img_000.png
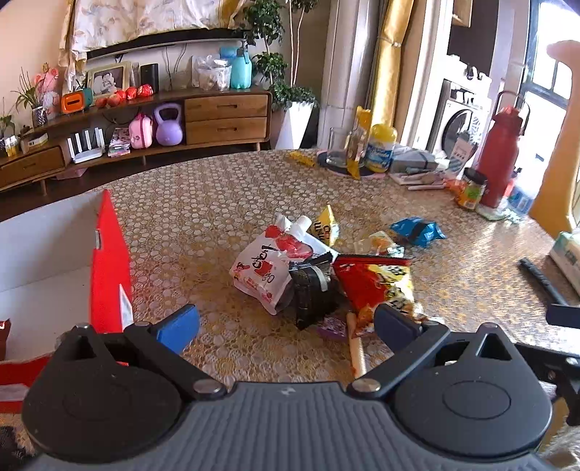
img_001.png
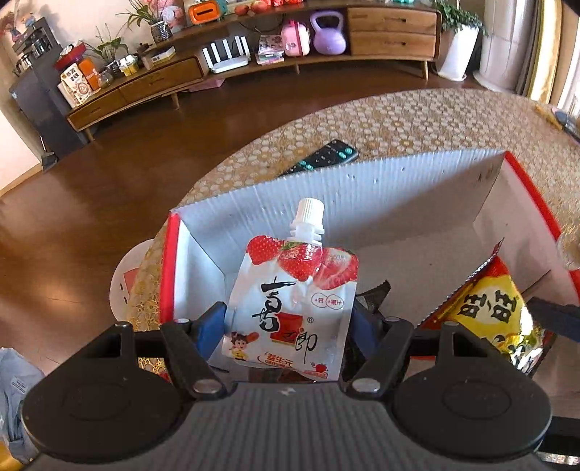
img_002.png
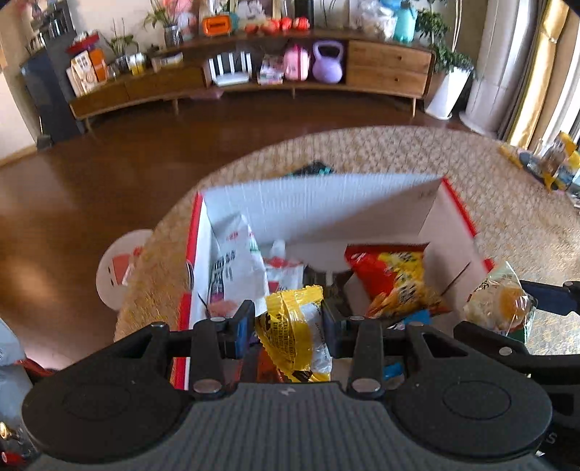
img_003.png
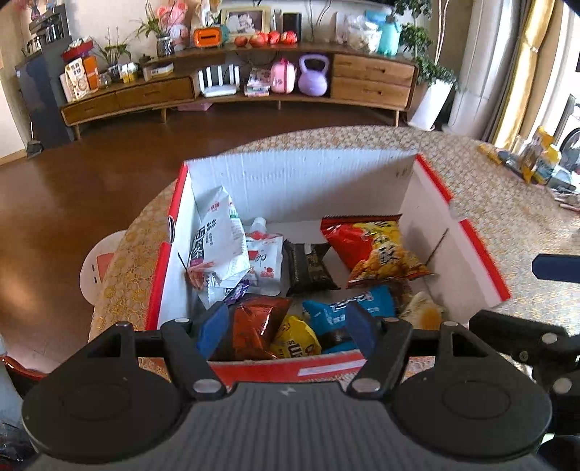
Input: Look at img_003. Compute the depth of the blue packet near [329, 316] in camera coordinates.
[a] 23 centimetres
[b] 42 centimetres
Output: [a]
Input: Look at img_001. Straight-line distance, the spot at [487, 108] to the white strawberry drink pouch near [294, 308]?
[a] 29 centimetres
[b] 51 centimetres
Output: [b]
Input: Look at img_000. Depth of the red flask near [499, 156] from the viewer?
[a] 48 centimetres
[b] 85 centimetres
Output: [a]
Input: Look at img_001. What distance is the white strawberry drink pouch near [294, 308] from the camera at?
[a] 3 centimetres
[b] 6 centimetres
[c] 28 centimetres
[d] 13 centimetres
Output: [d]
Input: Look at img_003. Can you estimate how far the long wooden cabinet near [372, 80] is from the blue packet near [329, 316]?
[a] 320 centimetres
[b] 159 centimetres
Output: [b]
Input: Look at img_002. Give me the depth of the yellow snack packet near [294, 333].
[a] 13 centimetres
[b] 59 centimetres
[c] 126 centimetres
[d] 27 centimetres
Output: [a]
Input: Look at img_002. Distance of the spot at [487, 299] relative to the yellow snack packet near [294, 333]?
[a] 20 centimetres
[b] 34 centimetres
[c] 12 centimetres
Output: [c]
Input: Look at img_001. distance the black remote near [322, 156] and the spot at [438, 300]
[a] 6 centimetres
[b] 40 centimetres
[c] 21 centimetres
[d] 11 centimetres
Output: [c]
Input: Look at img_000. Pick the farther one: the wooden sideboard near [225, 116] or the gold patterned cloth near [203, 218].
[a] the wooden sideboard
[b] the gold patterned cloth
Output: [a]
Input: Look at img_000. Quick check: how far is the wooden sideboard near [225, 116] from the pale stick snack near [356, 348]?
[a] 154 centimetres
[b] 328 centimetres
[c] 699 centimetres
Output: [a]
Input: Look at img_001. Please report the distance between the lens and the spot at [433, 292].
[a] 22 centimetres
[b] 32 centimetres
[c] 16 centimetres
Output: [a]
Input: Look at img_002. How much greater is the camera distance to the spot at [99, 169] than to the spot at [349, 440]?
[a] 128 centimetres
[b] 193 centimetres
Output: [a]
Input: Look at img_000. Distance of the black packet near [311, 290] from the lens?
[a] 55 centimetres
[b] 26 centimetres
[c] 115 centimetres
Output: [b]
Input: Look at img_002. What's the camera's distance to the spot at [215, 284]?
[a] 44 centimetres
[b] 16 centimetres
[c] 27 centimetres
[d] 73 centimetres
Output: [c]
